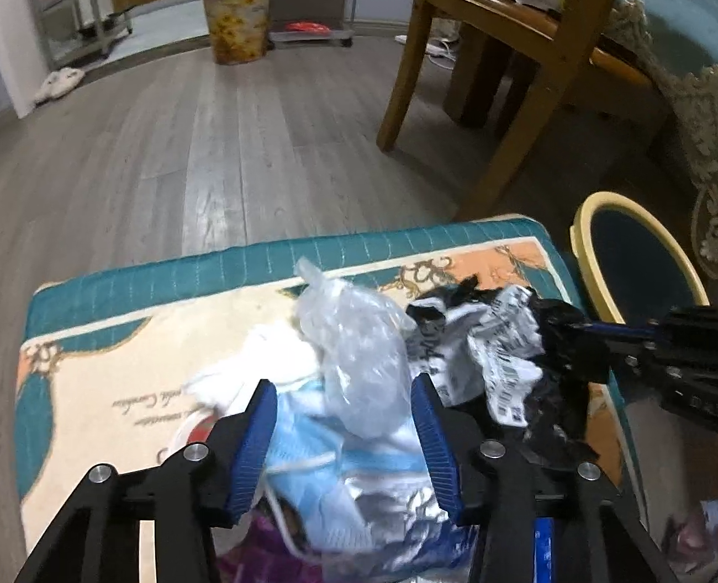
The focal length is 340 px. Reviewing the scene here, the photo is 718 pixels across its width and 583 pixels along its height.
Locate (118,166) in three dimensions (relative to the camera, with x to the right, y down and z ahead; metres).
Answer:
(-0.579, -0.311, 0.633)

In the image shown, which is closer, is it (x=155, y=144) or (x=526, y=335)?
(x=526, y=335)

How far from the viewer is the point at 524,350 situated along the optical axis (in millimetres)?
171

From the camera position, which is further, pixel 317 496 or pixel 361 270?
pixel 361 270

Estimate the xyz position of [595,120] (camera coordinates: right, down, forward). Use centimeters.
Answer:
(110.3, -80.2, 114.9)

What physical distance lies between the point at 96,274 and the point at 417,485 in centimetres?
28.9

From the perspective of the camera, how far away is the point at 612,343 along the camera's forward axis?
0.147m

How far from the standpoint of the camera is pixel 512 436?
0.159 m

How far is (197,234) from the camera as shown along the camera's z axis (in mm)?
550

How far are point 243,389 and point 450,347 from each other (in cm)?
11.6

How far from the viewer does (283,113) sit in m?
0.777

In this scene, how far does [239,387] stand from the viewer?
7.13 inches

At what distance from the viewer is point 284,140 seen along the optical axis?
71.2 centimetres

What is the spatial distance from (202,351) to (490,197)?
438mm

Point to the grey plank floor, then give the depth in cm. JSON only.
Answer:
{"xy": [169, 148], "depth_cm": 67.5}

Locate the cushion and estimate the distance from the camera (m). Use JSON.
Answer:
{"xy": [91, 379], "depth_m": 0.187}

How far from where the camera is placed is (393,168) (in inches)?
27.30

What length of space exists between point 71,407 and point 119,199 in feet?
1.900

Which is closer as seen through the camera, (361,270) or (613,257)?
(361,270)
